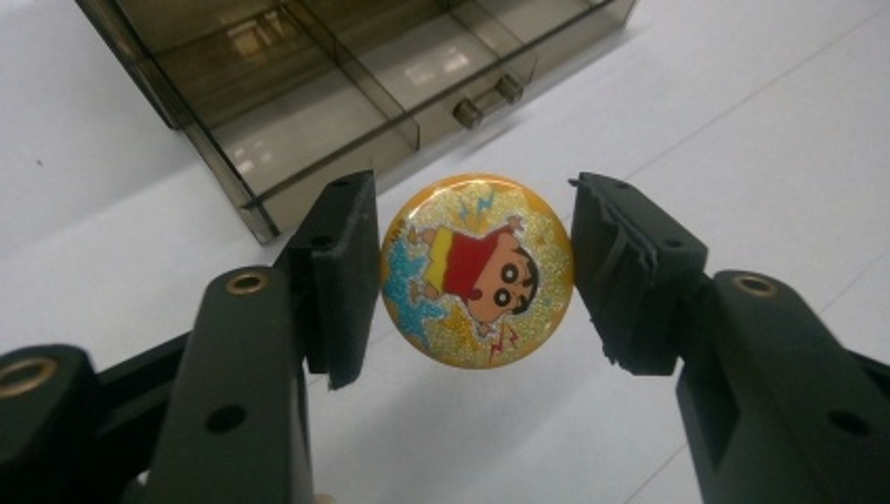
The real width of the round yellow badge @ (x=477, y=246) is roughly 4.5 cm.
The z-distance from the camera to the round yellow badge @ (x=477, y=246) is 10.4 cm.
